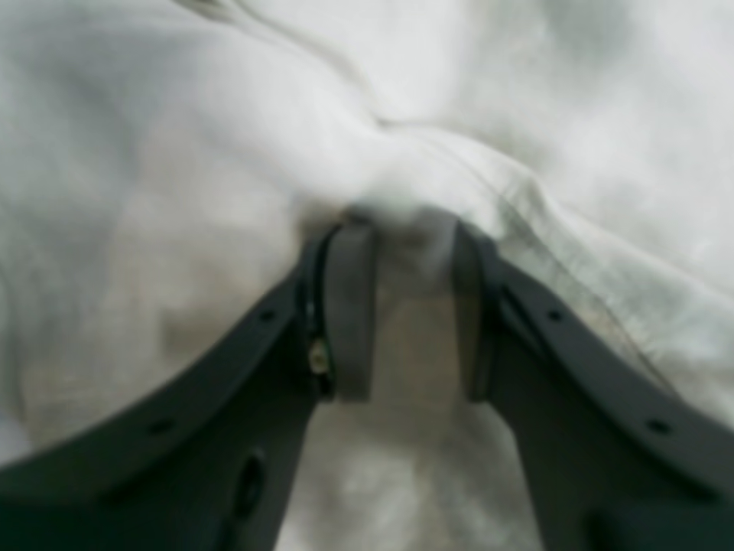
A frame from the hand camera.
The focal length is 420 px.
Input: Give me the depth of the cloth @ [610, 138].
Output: approximately 11.7 cm
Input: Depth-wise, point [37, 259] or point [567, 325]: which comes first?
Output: point [567, 325]
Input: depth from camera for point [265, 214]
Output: approximately 11.4 cm
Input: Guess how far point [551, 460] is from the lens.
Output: approximately 7.1 cm
